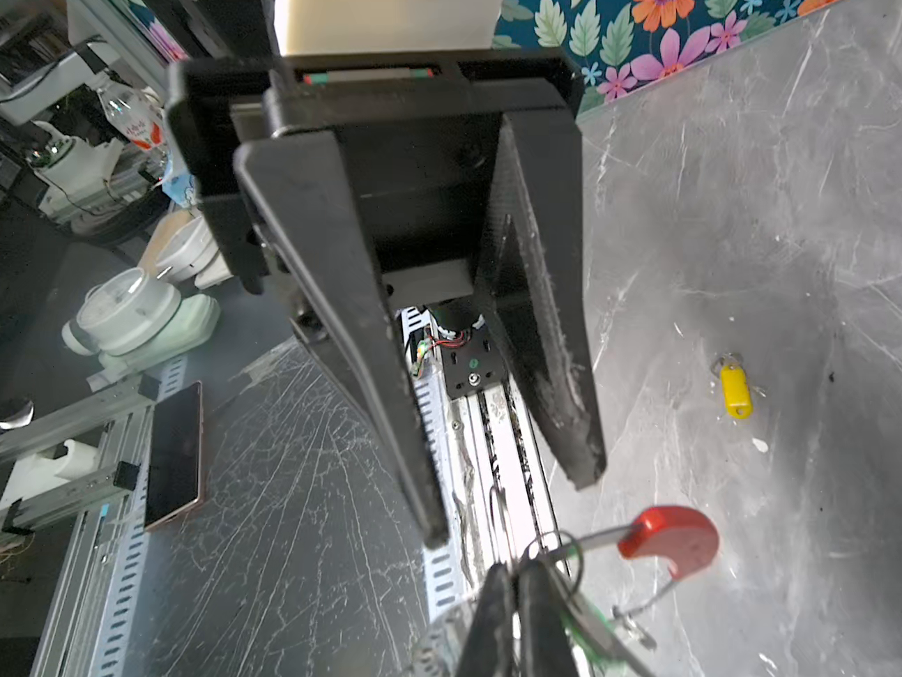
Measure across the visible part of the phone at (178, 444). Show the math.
Real size ≈ 15.9 cm
Edges: (173, 518), (182, 389)
Apparent size = √((182 − 173)² + (518 − 389)²) = 129 px
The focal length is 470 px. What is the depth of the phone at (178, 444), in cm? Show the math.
Distance from the camera = focal length × real size / apparent size = 470 × 15.9 / 129 = 57.9 cm
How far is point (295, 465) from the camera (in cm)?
52.9
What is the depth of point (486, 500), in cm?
45.1
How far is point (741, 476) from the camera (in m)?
0.399
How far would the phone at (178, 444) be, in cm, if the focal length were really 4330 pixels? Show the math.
Distance from the camera = focal length × real size / apparent size = 4330 × 15.9 / 129 = 533.7 cm
